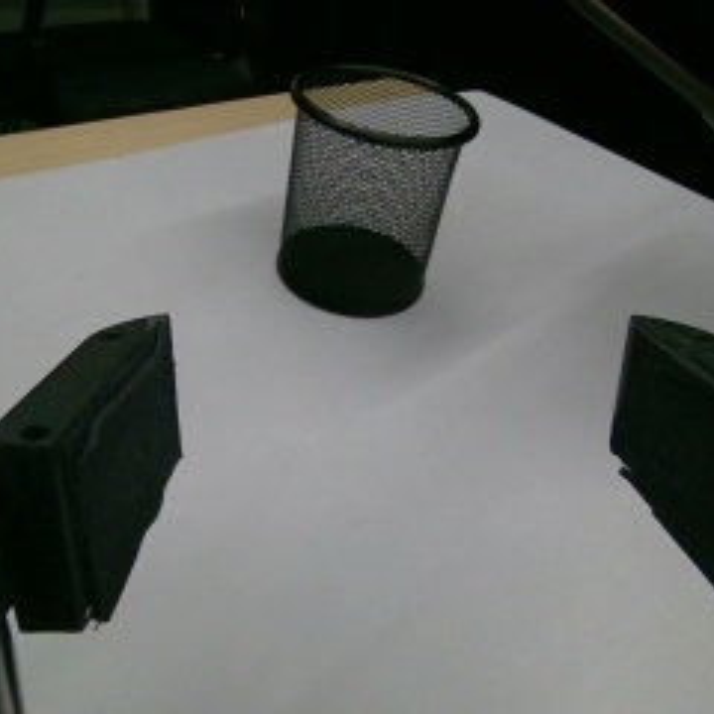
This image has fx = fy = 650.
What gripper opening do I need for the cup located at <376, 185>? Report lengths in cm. 7.4 centimetres
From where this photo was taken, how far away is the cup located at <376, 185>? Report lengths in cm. 28.9 centimetres
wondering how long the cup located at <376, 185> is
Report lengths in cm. 13.0 centimetres
